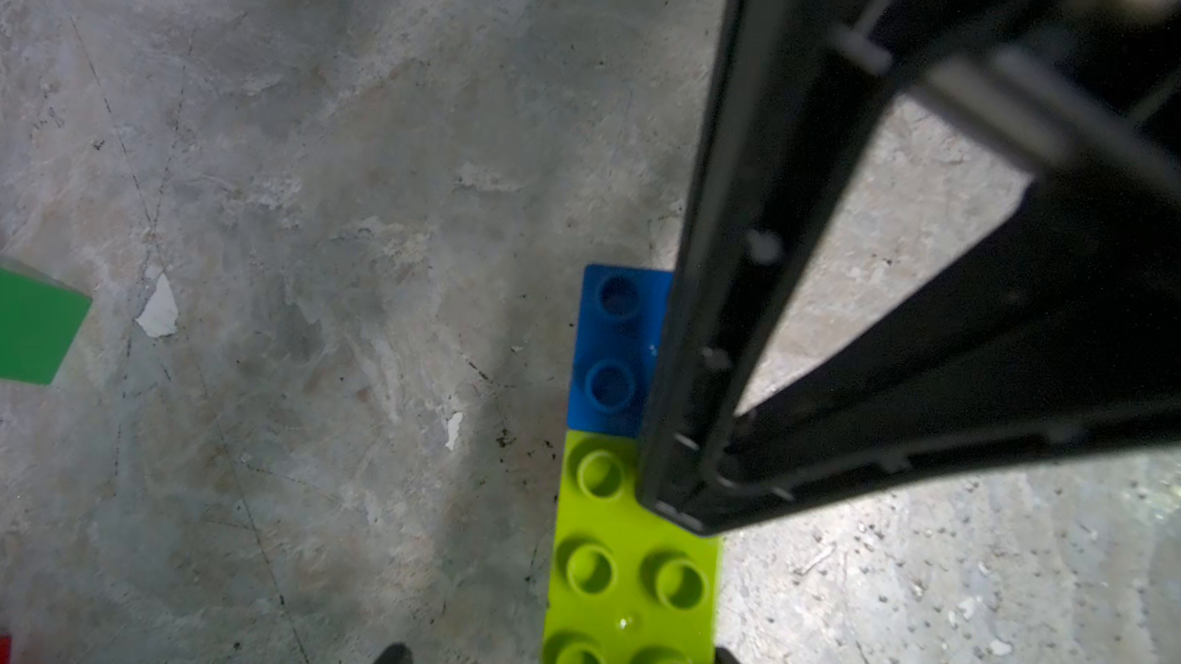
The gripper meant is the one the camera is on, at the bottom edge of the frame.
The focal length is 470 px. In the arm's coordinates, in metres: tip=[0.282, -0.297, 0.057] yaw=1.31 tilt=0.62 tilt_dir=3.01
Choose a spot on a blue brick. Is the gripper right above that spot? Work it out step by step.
Blue brick: at (622, 313)
Going straight down, the gripper lands at: (550, 659)
Error right in the picture ~ 0.016 m
Error up in the picture ~ 0.064 m
Picture right, in the arm's axes = (cos(yaw), sin(yaw)) = (cos(1.31), sin(1.31)) = (0.258, 0.966)
Picture up, in the arm's axes = (-sin(yaw), cos(yaw)) = (-0.966, 0.258)
Move = error right * picture right + error up * picture up = 0.016 * (0.258, 0.966) + 0.064 * (-0.966, 0.258) = (-0.058, 0.032) m
Target = tip + move = (0.282, -0.297) + (-0.058, 0.032) = (0.224, -0.265) m
Length of the move = sqrt((-0.058)**2 + 0.032**2) = 0.066 m
Lined up (within 0.02 m)? 0.066 >= 0.02, so no
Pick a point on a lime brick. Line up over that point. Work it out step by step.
Lime brick: at (626, 654)
Going straight down, the gripper lands at: (550, 659)
Error right in the picture ~ 0.015 m
Error up in the picture ~ 0.005 m
Picture right, in the arm's axes = (cos(yaw), sin(yaw)) = (cos(1.31), sin(1.31)) = (0.258, 0.966)
Picture up, in the arm's axes = (-sin(yaw), cos(yaw)) = (-0.966, 0.258)
Move = error right * picture right + error up * picture up = 0.015 * (0.258, 0.966) + 0.005 * (-0.966, 0.258) = (-0.001, 0.016) m
Target = tip + move = (0.282, -0.297) + (-0.001, 0.016) = (0.281, -0.281) m
Length of the move = sqrt((-0.001)**2 + 0.016**2) = 0.016 m
Already lined up (within 0.02 m)? 0.016 < 0.02, so yes
